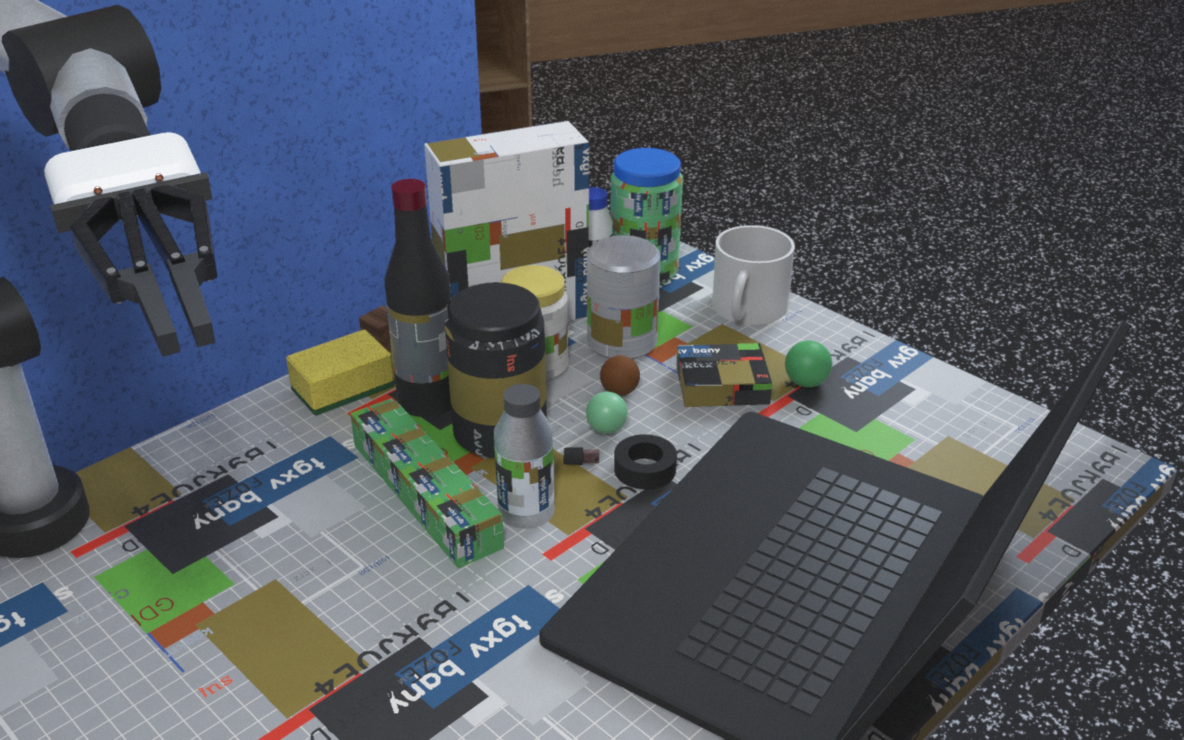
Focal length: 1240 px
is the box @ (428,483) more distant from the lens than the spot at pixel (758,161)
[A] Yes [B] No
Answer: [B]
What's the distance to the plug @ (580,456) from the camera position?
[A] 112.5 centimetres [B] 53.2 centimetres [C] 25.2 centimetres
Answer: [A]
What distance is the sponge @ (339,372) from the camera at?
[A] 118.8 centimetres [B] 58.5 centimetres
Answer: [A]
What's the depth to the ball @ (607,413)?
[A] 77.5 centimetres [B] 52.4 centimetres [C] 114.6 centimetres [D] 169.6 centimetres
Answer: [C]
